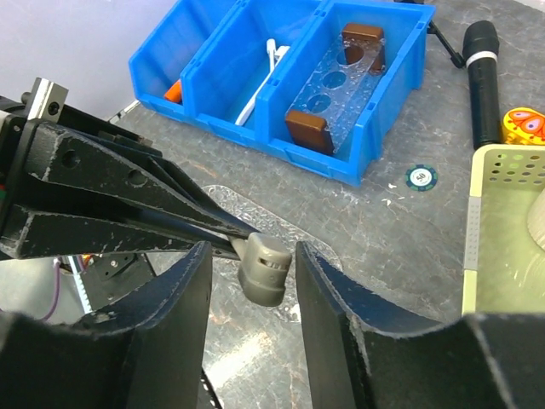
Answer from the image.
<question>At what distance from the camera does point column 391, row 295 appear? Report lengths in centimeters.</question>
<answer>approximately 44.8 centimeters</answer>
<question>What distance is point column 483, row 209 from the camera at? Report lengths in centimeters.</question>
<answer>approximately 45.6 centimeters</answer>
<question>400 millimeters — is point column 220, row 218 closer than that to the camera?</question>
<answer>yes</answer>
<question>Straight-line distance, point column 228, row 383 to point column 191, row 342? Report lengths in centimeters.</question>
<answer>approximately 41.4 centimeters</answer>
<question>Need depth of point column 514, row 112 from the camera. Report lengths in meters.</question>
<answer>approximately 0.468 meters</answer>
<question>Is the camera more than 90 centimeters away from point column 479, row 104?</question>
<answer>no</answer>
